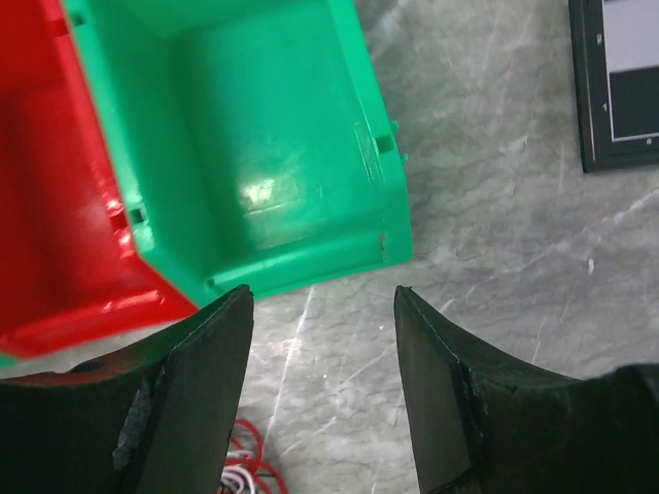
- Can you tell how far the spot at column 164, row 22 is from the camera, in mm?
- Somewhere near 231 millimetres.
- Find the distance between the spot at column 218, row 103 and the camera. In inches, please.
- About 9.6 inches from the camera.
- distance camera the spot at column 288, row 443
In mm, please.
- Close to 263 millimetres.
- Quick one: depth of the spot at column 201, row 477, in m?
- Roughly 0.095 metres.
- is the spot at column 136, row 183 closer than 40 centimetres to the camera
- yes
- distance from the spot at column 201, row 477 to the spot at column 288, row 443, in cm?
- Approximately 18.4 centimetres.
